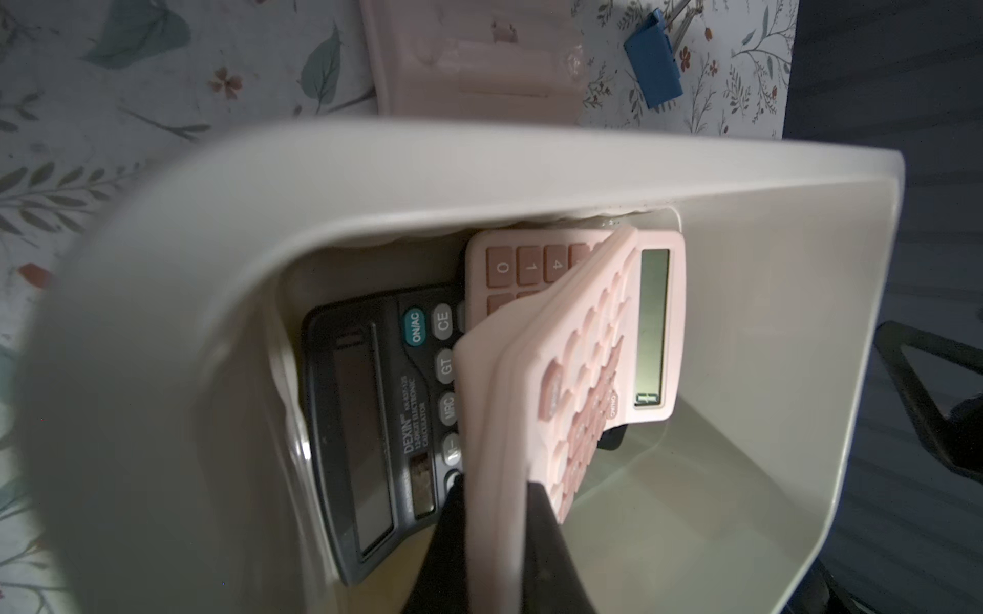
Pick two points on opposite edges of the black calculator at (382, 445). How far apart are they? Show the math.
True size ≈ 12.2 cm
Edge pixels: (382, 293), (382, 560)
Size in the image = 560 - 293 = 267 px
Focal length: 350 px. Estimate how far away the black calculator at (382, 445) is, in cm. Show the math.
Depth = focal length * true size / size in the image = 350 * 12.2 / 267 = 16.0 cm
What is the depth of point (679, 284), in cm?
19.7
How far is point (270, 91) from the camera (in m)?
0.145
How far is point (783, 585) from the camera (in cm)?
19.1
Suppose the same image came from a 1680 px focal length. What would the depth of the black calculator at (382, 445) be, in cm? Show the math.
Depth = focal length * true size / size in the image = 1680 * 12.2 / 267 = 76.8 cm
